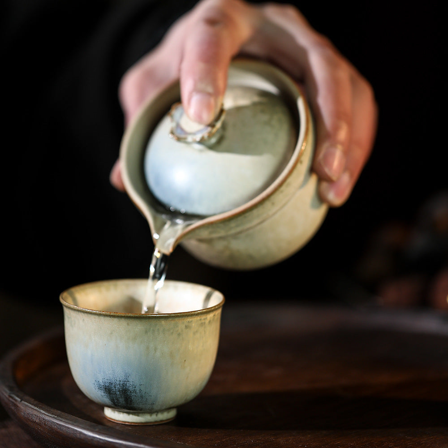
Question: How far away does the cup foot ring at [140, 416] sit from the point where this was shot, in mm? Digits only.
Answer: 346

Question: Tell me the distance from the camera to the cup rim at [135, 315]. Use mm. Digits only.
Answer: 324

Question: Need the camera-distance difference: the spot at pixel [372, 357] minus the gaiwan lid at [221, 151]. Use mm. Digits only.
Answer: 94

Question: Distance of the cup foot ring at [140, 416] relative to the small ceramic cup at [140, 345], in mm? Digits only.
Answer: 38

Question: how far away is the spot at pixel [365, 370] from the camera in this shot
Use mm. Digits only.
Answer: 439

